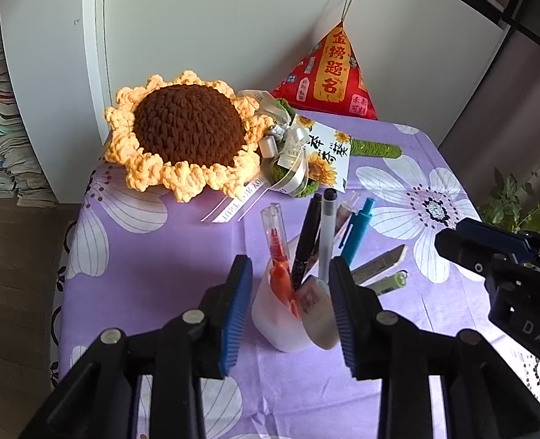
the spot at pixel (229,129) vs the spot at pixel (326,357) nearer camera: The spot at pixel (326,357)
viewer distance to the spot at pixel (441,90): 66.8 cm
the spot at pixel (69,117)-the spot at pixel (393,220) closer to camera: The spot at pixel (393,220)
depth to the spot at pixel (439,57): 57.2 cm
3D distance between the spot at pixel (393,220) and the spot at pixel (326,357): 20.5 cm
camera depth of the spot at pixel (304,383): 21.8 cm
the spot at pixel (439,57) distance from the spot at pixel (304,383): 80.5 cm
